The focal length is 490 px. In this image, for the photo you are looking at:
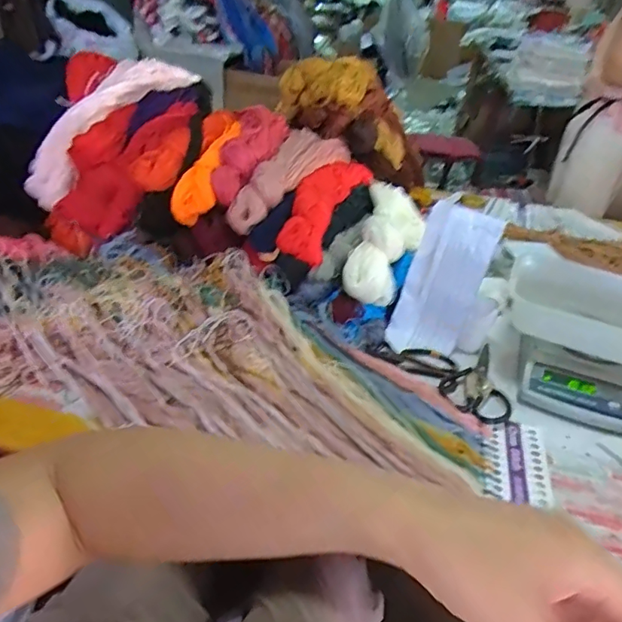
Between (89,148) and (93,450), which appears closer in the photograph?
(93,450)

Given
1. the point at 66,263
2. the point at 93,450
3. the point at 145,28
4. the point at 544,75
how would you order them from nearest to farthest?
1. the point at 93,450
2. the point at 66,263
3. the point at 544,75
4. the point at 145,28

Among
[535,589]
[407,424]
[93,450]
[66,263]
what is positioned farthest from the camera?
[66,263]

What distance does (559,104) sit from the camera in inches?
83.34

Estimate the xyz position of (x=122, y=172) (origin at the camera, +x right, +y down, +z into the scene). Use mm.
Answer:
(-331, -244, 859)

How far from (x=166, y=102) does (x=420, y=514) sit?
0.883 meters

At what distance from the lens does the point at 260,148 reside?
2.825 ft

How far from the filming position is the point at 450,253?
2.686 ft

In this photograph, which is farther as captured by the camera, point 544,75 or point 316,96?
point 544,75

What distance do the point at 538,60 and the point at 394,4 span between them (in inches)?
26.34

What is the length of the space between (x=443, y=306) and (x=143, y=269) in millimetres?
529

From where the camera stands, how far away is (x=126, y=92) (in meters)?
0.938

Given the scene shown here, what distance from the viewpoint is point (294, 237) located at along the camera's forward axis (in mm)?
789

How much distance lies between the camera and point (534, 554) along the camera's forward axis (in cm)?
21.7

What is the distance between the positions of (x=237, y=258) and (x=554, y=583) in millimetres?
700

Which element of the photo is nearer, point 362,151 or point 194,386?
point 194,386

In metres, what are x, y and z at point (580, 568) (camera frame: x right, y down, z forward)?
(0.118, 0.113, 0.214)

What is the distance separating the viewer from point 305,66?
1145 mm

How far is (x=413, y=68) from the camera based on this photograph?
91.21 inches

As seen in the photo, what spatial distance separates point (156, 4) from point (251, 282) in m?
2.180

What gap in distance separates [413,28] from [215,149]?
1.781 m

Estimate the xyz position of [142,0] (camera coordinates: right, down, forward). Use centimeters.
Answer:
(-79.1, -146.1, 229.9)

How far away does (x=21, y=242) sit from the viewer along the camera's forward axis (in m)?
0.823
